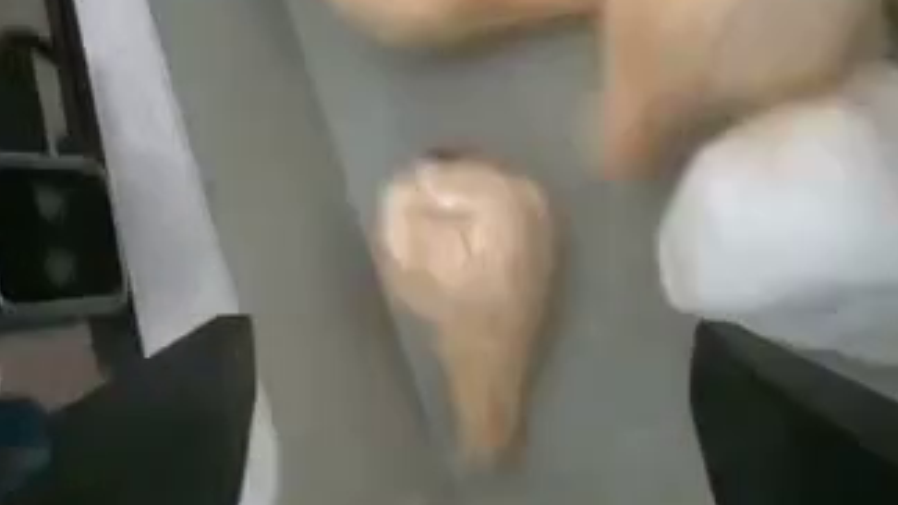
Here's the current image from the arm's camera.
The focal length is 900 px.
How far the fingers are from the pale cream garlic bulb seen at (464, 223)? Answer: 74 millimeters
